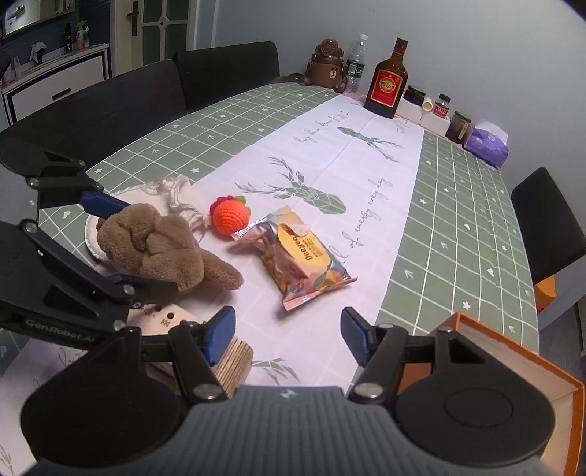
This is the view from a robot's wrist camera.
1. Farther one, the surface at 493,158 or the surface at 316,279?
surface at 493,158
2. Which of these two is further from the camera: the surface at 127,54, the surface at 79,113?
surface at 127,54
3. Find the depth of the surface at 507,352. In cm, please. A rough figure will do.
15
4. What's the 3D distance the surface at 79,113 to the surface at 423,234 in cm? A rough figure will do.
61
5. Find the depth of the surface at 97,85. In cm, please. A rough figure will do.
34
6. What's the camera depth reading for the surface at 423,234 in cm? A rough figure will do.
39
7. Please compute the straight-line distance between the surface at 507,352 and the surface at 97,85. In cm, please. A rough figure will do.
67
